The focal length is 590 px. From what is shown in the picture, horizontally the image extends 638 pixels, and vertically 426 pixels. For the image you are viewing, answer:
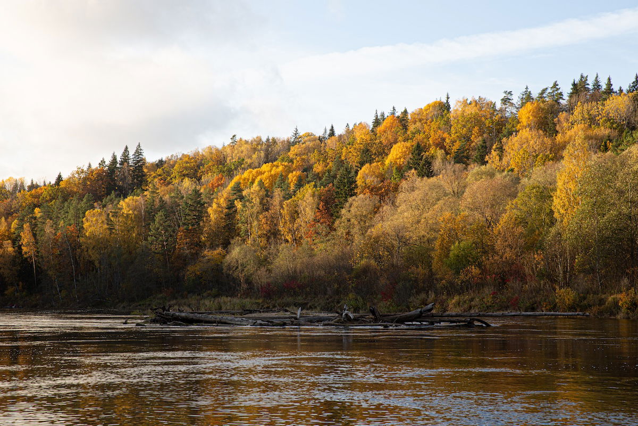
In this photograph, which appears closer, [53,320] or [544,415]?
[544,415]

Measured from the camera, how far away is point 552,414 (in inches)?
464

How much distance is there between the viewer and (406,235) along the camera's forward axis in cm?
7519

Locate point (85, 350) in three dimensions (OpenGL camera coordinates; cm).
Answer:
(-988, -582, -2509)

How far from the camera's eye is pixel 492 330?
115 ft

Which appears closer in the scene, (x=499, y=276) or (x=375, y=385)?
(x=375, y=385)

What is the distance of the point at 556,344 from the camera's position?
1013 inches

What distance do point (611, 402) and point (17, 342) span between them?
91.1 ft

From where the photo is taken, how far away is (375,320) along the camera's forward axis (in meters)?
41.1

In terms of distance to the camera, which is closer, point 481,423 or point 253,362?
point 481,423

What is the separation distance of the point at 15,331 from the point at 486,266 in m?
44.1

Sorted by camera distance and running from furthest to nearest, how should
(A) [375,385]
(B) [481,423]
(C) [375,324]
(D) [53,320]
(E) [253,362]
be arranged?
(D) [53,320] > (C) [375,324] > (E) [253,362] > (A) [375,385] > (B) [481,423]

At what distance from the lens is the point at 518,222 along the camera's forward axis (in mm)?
66688

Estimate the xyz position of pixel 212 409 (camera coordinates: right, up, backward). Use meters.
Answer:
(-2.23, -4.12, -12.42)

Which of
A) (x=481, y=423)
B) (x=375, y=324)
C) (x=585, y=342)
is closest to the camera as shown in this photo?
(x=481, y=423)

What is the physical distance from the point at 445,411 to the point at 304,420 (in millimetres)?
2984

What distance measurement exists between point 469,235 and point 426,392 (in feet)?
175

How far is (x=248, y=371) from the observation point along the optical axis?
60.2 ft

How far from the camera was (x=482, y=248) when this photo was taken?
2518 inches

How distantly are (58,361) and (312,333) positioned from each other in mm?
17443

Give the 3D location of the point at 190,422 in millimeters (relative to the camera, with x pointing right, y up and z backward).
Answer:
(-2439, -3948, -11203)

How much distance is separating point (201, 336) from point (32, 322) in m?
26.2

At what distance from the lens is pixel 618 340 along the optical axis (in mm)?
27250
